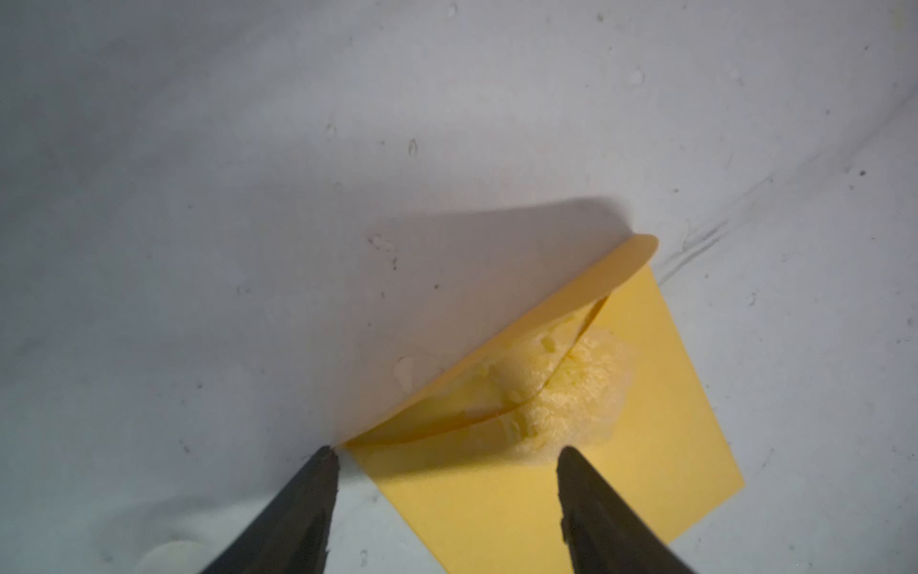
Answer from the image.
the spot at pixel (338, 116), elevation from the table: 0.0 centimetres
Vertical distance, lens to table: 9.2 centimetres
